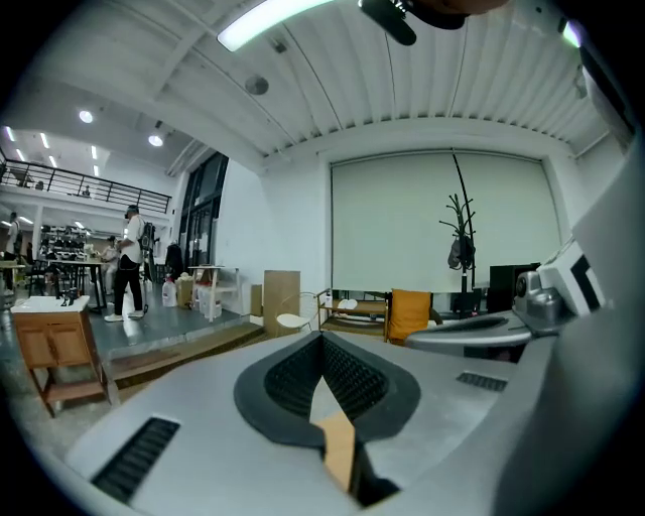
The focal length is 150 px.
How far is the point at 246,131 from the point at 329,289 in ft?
7.80

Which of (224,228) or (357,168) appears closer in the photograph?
(357,168)

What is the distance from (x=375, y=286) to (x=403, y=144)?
1871mm

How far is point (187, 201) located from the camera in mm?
4128

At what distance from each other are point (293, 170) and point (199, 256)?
3503 millimetres

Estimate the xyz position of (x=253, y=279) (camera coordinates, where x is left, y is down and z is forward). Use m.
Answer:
(1.073, 0.329, 2.225)

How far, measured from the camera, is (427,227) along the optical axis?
155.8 centimetres

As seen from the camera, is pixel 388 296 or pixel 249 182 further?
pixel 249 182

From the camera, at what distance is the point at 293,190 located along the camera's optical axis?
6.687 feet

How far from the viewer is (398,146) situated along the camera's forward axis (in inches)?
63.45

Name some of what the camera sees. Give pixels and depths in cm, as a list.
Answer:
- coat stand (461, 241): 110.4 cm

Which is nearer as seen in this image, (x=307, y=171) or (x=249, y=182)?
(x=307, y=171)

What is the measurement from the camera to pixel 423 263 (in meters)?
1.56

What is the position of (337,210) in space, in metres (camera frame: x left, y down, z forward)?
(-0.193, -0.656, 1.999)

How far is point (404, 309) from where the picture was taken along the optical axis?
1312mm

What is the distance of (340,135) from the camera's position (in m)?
1.69

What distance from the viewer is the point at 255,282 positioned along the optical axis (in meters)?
2.20

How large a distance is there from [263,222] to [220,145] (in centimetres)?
125.0
